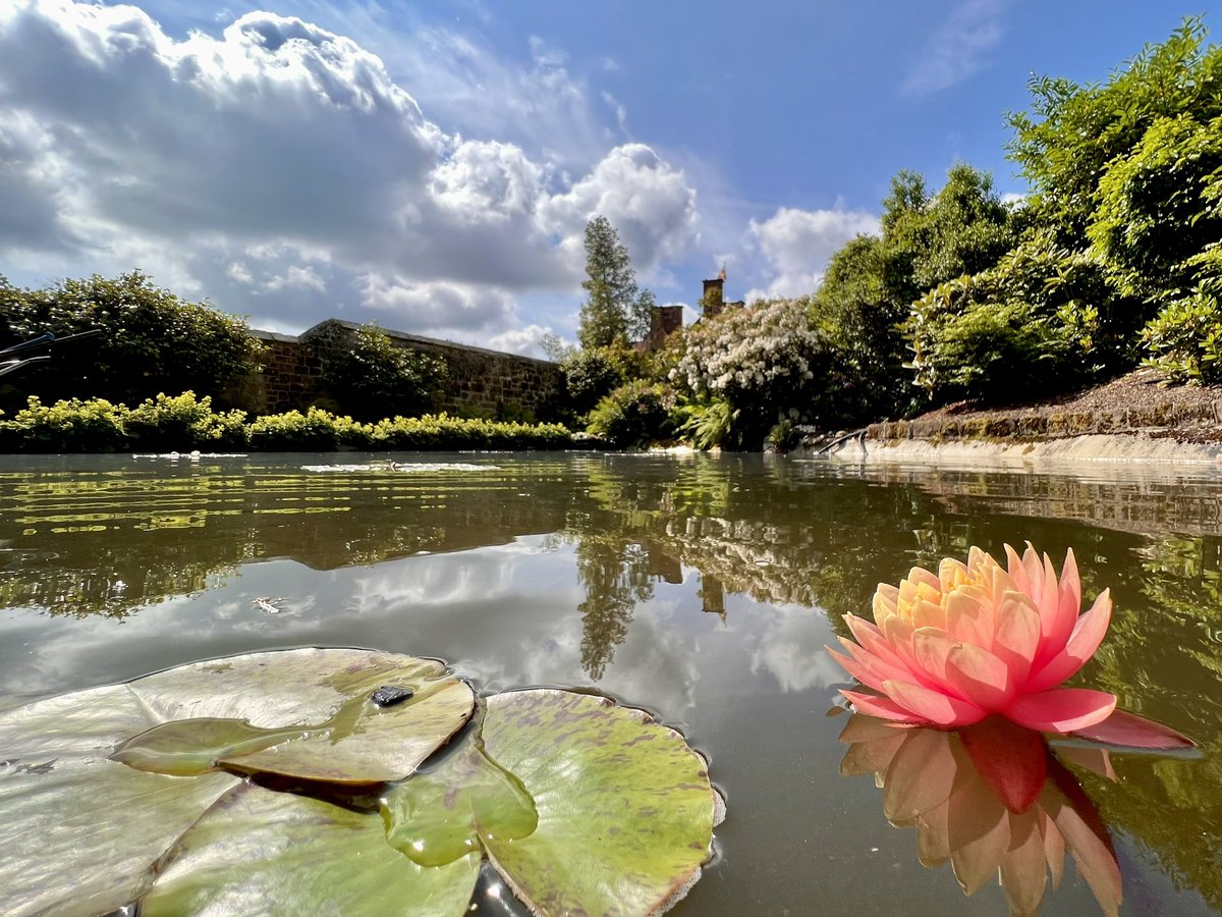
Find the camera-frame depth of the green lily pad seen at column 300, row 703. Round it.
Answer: around 27 centimetres
